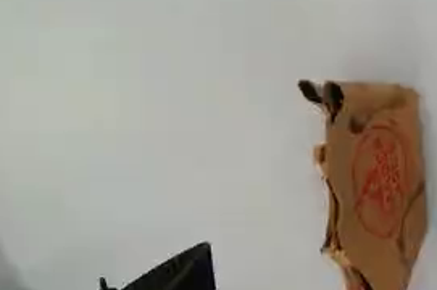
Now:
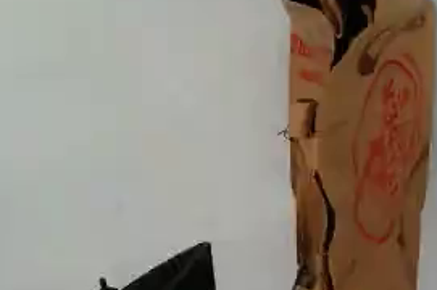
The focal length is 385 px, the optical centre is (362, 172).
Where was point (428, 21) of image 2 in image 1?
[409, 103]
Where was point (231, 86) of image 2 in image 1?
[290, 156]
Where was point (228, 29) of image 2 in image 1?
[288, 121]
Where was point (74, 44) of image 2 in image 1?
[197, 138]
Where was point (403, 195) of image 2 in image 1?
[403, 216]
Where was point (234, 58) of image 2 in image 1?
[292, 138]
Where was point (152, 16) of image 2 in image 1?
[243, 117]
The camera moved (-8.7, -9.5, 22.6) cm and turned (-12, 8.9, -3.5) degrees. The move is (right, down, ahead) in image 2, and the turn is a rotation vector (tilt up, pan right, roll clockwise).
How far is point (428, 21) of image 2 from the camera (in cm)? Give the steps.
Same point in image 1: (409, 103)
Lens distortion: small
Corrected for the turn = (409, 103) rotated by (12, -8.9, 3.5) degrees = (357, 17)
Shift in x = 357 - 428 = -71 px
Pixels from centre = 357 - 362 = -5 px
Depth = (focal length * move right - pixels from centre * move ahead) / shift = (385 * (-8.7) - (-5) * 22.6) / (-71) = (-3349.5 - (-113)) / (-71) = -3236.5 / (-71) = 45.6 cm
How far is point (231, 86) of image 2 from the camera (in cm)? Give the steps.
Same point in image 1: (290, 156)
Lens distortion: small
Corrected for the turn = (290, 156) rotated by (12, -8.9, 3.5) degrees = (226, 64)
Shift in y = 64 - 86 = -22 px
Pixels from centre = 64 - 172 = -108 px
Depth = (focal length * move down - pixels from centre * move ahead) / shift = (385 * (-9.5) - (-108) * 22.6) / (-22) = (-3657.5 - (-2440.8)) / (-22) = -1216.7 / (-22) = 55.3 cm
